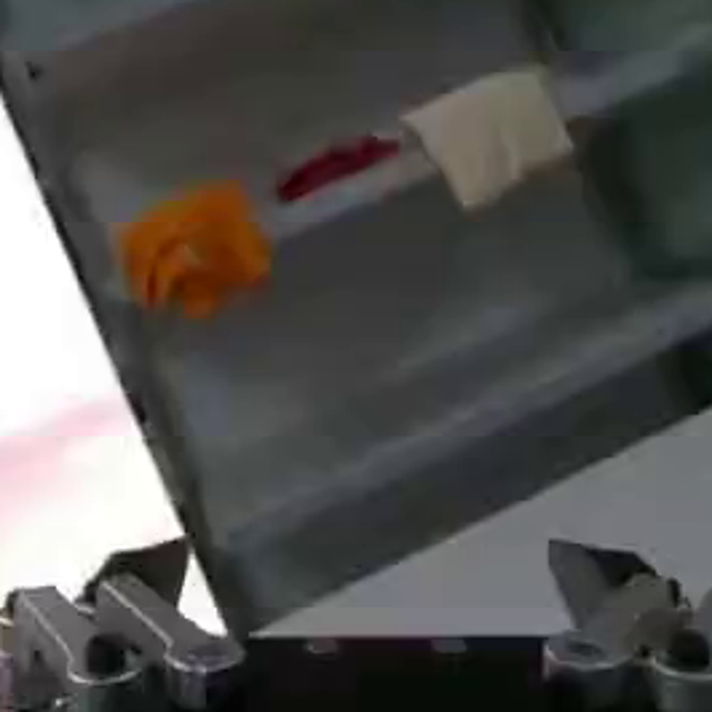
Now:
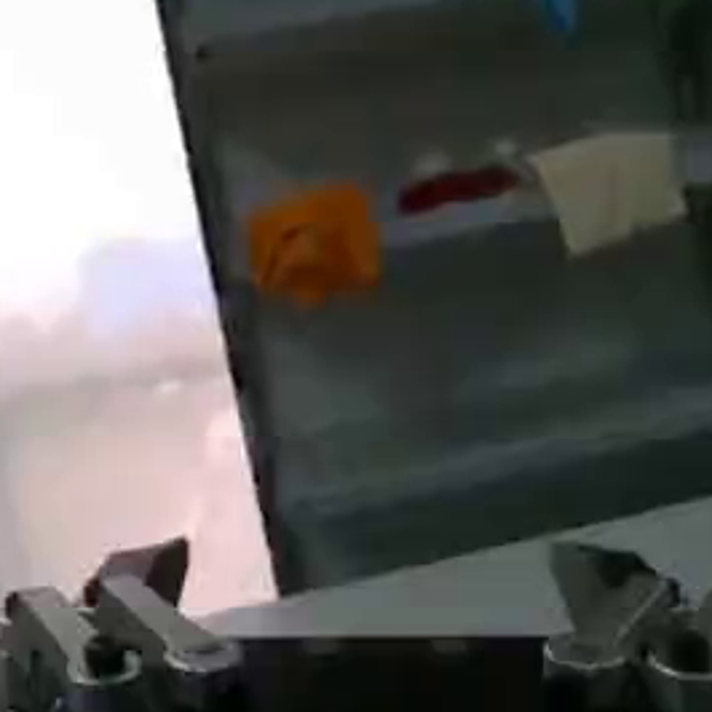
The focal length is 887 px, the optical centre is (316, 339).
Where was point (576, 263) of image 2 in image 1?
[473, 218]
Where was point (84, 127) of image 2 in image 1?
out of view
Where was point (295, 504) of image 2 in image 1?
[231, 531]
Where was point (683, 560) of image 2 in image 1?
[666, 505]
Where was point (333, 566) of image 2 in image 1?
[289, 588]
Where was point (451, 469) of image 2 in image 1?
[387, 459]
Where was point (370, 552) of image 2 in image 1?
[322, 563]
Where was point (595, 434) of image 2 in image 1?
[528, 391]
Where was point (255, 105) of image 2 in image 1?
[106, 118]
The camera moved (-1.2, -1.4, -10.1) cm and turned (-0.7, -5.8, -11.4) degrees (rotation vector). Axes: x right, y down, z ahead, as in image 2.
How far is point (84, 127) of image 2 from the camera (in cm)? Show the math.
Same point in image 1: out of view, so can't triangulate
Estimated depth: about 179.5 cm
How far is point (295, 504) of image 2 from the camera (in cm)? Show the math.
Same point in image 1: (231, 531)
Lens distortion: small
Without the rotation = (231, 531) rotated by (0.7, 5.8, 11.4) degrees = (286, 507)
Parallax in x = 286 - 295 = -9 px, too small to triangulate
Estimated depth: about 128.9 cm
